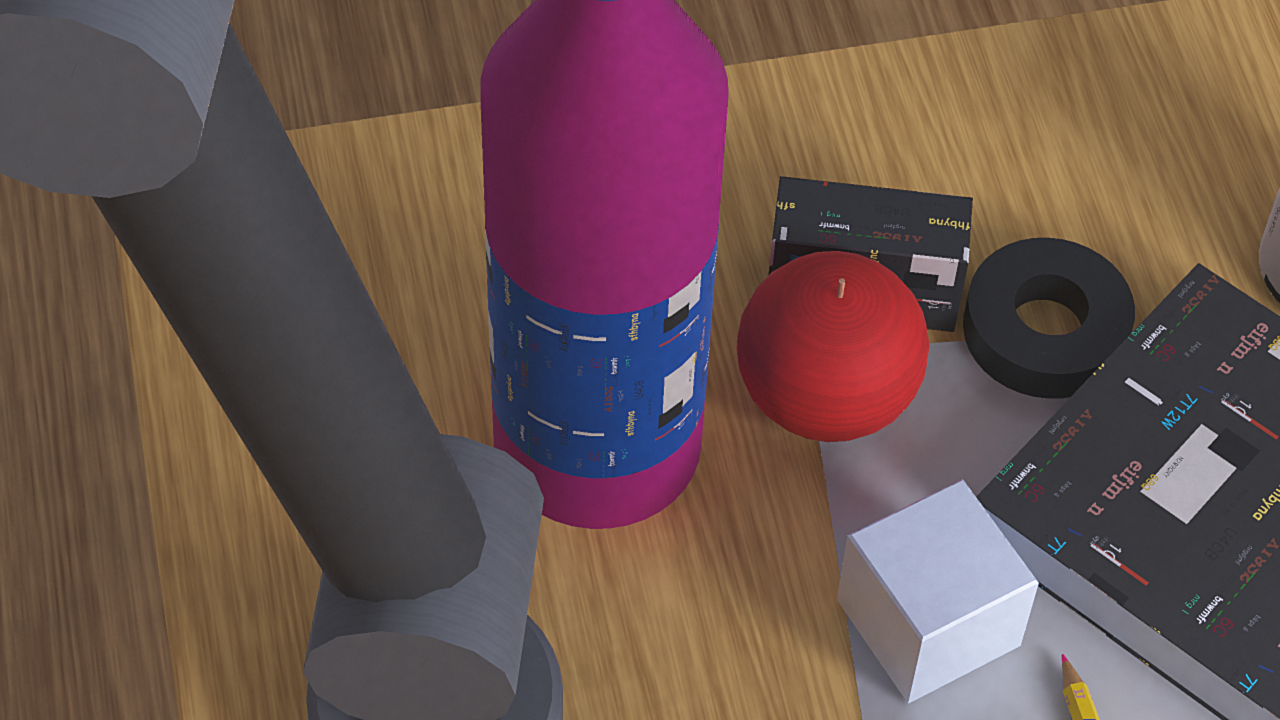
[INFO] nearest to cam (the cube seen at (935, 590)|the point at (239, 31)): the cube seen at (935, 590)
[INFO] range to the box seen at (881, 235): 46.3 in
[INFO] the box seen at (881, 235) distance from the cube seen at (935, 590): 6.8 in
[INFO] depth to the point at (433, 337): 47.5 in
